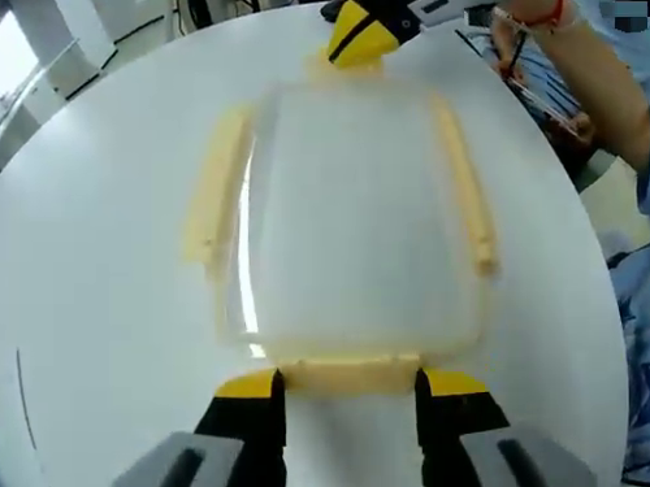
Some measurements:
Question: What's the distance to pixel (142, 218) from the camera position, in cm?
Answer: 19.2 cm.

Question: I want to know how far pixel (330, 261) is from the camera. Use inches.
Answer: 6.1 in.

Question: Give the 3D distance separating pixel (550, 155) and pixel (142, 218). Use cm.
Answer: 36.4 cm.

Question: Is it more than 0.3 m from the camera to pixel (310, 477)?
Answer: No.

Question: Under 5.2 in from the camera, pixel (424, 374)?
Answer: Yes.

